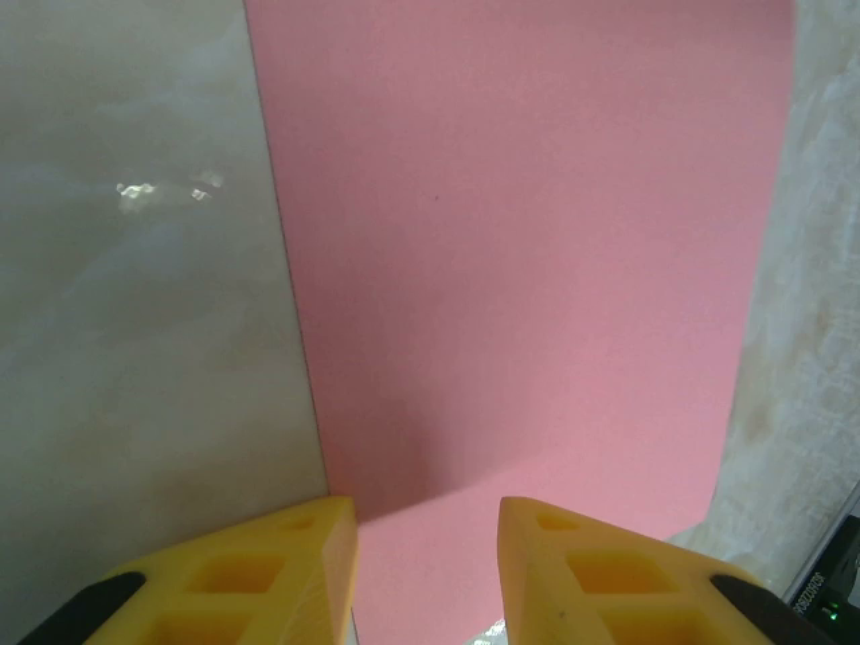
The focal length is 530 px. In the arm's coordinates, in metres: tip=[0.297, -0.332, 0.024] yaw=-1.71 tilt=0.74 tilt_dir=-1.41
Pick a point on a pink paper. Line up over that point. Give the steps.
Pink paper: at (524, 184)
Going straight down, the gripper lands at: (400, 502)
Offset right in the picture ≈ 0.031 m
Offset up in the picture ≈ 0.058 m
Picture right, in the arm's axes = (cos(yaw), sin(yaw)) = (cos(-1.71), sin(-1.71)) = (-0.139, -0.990)
Picture up, in the arm's axes = (-sin(yaw), cos(yaw)) = (0.990, -0.139)
Move = offset right · picture right + offset up · picture up = 0.031 · (-0.139, -0.990) + 0.058 · (0.990, -0.139) = (0.053, -0.039) m
Goal = tip + move = (0.297, -0.332) + (0.053, -0.039) = (0.350, -0.371) m
Length of the move = √(0.053² + (-0.039)²) = 0.066 m
Lined up already (within 0.02 m)? 0.066 ≥ 0.02, so no
